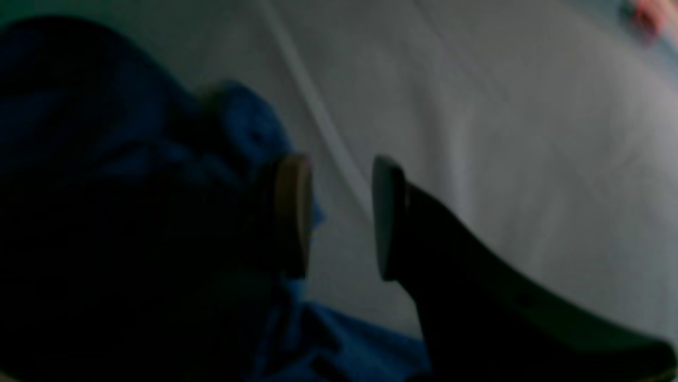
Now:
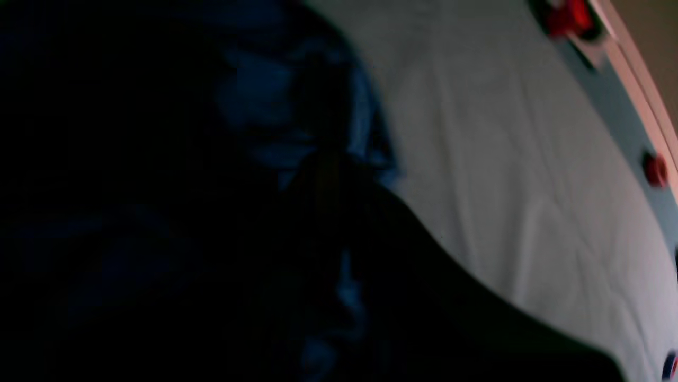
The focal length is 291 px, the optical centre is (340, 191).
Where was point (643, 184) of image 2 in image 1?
[627, 32]
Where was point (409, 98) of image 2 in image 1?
[206, 72]
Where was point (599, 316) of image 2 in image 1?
[598, 228]
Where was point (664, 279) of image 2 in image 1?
out of view
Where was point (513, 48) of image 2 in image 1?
out of view
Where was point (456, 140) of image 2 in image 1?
[296, 92]
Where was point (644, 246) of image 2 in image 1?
[651, 111]
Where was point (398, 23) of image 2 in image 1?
out of view
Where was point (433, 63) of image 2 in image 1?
[227, 16]
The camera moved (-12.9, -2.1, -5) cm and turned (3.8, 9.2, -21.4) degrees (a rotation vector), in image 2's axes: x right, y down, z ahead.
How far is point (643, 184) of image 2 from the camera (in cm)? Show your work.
Same point in image 1: (627, 32)
Lens distortion: too large to triangulate
Depth ≈ 35.6 cm
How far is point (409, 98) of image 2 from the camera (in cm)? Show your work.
Same point in image 1: (206, 72)
Lens distortion: small
Corrected for the turn = (206, 72) rotated by (-3.8, -9.2, 21.4) degrees = (205, 35)
Disparity in x = 205 − 409 = -204 px
Pixels from centre = 205 − 340 = -135 px
Depth = (focal length × move right − pixels from centre × move ahead) ÷ disparity = (291 × (-12.9) − (-135) × (-5)) ÷ (-204) = (-3753.9 − 675) ÷ (-204) = -4428.9 ÷ (-204) = 21.7 cm
